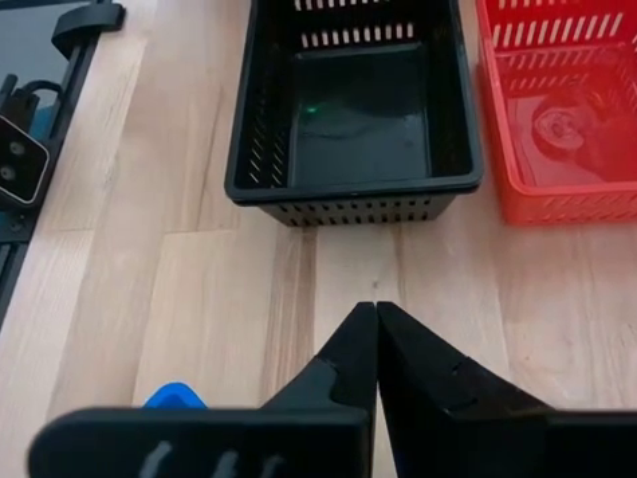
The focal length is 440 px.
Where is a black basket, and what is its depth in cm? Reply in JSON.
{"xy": [356, 108], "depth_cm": 26.9}
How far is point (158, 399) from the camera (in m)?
0.162
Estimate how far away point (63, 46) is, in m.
0.353
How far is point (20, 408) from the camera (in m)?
0.229
